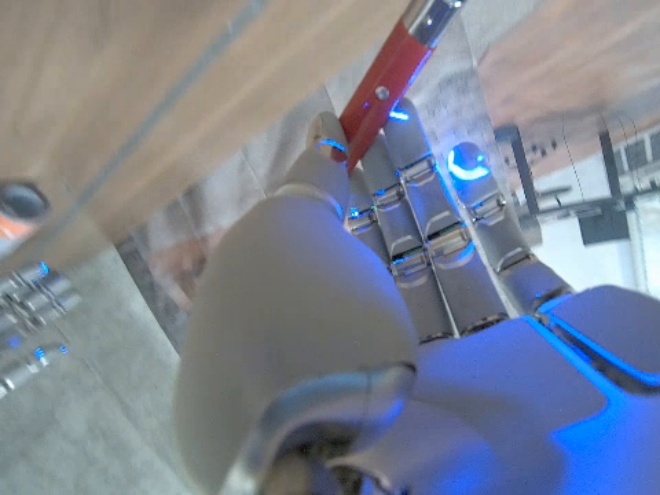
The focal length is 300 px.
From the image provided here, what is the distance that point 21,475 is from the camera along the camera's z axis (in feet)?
2.297

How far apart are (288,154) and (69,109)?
38.4cm

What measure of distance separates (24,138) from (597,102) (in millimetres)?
639

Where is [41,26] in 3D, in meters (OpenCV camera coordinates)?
(-0.144, -0.101, 0.171)

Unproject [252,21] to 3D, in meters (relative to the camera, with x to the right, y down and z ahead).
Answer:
(-0.060, -0.163, 0.253)

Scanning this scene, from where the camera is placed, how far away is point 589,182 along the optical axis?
445 mm

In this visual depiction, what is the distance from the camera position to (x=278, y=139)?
1.968 ft

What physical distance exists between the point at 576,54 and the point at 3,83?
584 mm

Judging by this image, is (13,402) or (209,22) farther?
(13,402)

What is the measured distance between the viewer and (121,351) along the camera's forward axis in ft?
2.945

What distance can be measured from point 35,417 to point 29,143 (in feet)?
2.575

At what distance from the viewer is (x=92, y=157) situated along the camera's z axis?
0.336 meters

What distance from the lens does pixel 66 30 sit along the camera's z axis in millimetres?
180

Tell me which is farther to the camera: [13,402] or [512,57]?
[13,402]

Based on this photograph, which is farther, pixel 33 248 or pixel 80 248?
pixel 80 248

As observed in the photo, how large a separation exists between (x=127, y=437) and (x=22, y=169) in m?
0.823

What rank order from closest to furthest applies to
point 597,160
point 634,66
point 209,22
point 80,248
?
point 209,22
point 634,66
point 597,160
point 80,248

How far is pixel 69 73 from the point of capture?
0.210 m

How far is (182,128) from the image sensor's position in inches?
15.03

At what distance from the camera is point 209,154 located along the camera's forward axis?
55.6 cm

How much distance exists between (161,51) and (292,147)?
368 millimetres

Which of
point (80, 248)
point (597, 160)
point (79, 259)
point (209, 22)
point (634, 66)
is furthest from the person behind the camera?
point (79, 259)

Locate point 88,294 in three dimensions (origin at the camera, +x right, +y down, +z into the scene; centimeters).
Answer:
(-65.4, 12.2, 88.2)
